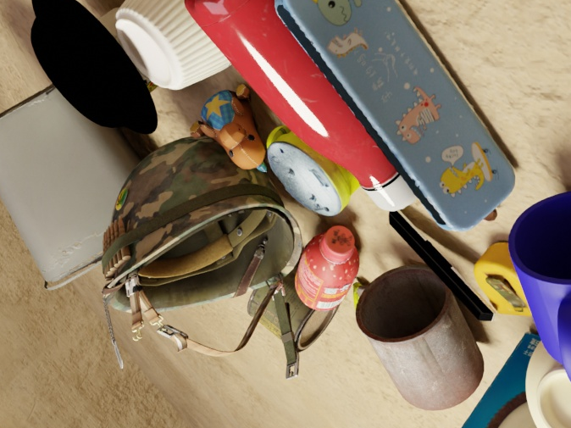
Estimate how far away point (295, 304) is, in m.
0.876
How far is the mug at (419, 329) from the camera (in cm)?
73.2
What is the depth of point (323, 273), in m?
0.770
